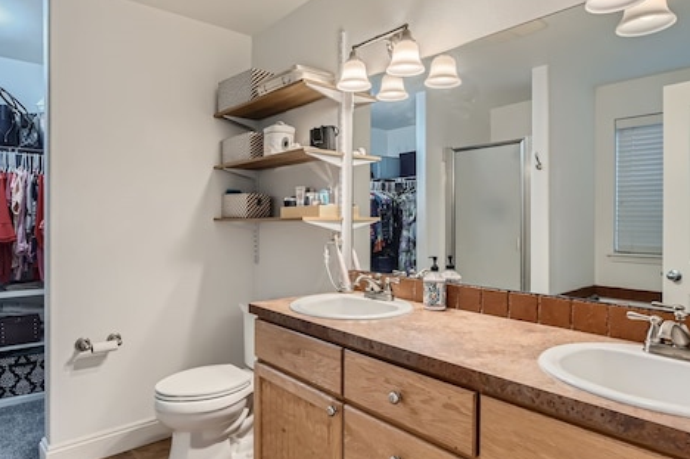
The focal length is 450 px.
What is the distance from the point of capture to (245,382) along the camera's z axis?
7.04 feet

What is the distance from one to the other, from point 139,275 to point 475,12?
212 centimetres

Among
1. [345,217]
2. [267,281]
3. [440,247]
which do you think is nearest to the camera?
[440,247]

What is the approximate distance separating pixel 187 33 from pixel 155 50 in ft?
0.80

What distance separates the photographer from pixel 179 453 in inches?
81.8

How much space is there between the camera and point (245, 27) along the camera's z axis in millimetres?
2776

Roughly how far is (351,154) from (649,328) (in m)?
1.40

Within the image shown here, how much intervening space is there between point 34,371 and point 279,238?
1.96 metres

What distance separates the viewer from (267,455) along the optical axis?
5.68ft

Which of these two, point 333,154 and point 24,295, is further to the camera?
point 24,295

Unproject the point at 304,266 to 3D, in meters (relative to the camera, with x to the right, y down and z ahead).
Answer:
(-0.23, 0.21, 2.53)

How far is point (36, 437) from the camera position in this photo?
247 cm

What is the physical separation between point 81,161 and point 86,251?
1.54 ft

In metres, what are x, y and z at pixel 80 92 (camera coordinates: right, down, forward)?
(-1.37, -0.71, 2.23)

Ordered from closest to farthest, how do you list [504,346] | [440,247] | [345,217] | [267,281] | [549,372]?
[549,372]
[504,346]
[440,247]
[345,217]
[267,281]

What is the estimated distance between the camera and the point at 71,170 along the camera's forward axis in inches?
87.1

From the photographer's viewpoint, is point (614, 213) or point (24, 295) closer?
point (614, 213)

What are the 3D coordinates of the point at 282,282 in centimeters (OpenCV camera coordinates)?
(-38, 32, 270)

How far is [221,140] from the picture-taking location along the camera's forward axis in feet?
9.15

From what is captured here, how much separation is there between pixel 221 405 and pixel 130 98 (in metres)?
1.70

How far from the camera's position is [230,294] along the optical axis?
2.86m

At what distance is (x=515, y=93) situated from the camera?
1684 mm

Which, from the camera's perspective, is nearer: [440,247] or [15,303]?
[440,247]
